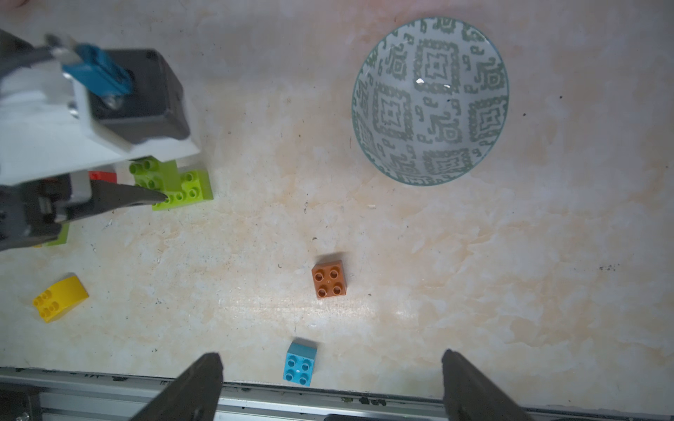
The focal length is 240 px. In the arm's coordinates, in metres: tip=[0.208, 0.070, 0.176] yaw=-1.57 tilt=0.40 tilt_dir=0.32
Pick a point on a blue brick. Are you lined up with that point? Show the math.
Blue brick: at (300, 357)
Going straight down, the gripper lands at: (354, 259)
Gap right in the picture ≈ -0.056 m
Gap up in the picture ≈ -0.100 m
Picture right, in the arm's axes = (cos(yaw), sin(yaw)) = (cos(-1.57), sin(-1.57)) = (0.001, -1.000)
Picture up, in the arm's axes = (-sin(yaw), cos(yaw)) = (1.000, 0.001)
Move = gap right × picture right + gap up × picture up = -0.056 × (0.001, -1.000) + (-0.100) × (1.000, 0.001) = (-0.100, 0.056) m
Target = tip + move = (0.208, 0.070) + (-0.100, 0.056) = (0.108, 0.126) m
Distance to move = √((-0.100)² + 0.056²) = 0.115 m
Lined up (within 0.02 m)? 0.115 ≥ 0.02, so no
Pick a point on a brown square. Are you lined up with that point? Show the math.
Brown square: at (326, 272)
Going straight down, the gripper lands at: (354, 259)
Gap right in the picture ≈ -0.027 m
Gap up in the picture ≈ -0.010 m
Picture right, in the arm's axes = (cos(yaw), sin(yaw)) = (cos(-1.57), sin(-1.57)) = (0.001, -1.000)
Picture up, in the arm's axes = (-sin(yaw), cos(yaw)) = (1.000, 0.001)
Move = gap right × picture right + gap up × picture up = -0.027 × (0.001, -1.000) + (-0.010) × (1.000, 0.001) = (-0.010, 0.027) m
Target = tip + move = (0.208, 0.070) + (-0.010, 0.027) = (0.198, 0.097) m
Distance to move = √((-0.010)² + 0.027²) = 0.029 m
Lined up (within 0.02 m)? 0.029 ≥ 0.02, so no
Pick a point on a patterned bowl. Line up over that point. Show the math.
Patterned bowl: at (429, 102)
Going straight down, the gripper lands at: (354, 259)
Gap right in the picture ≈ 0.067 m
Gap up in the picture ≈ 0.142 m
Picture right, in the arm's axes = (cos(yaw), sin(yaw)) = (cos(-1.57), sin(-1.57)) = (0.001, -1.000)
Picture up, in the arm's axes = (-sin(yaw), cos(yaw)) = (1.000, 0.001)
Move = gap right × picture right + gap up × picture up = 0.067 × (0.001, -1.000) + 0.142 × (1.000, 0.001) = (0.142, -0.067) m
Target = tip + move = (0.208, 0.070) + (0.142, -0.067) = (0.350, 0.003) m
Distance to move = √(0.142² + (-0.067)²) = 0.157 m
Lined up to begin with (within 0.02 m)? 0.157 ≥ 0.02, so no
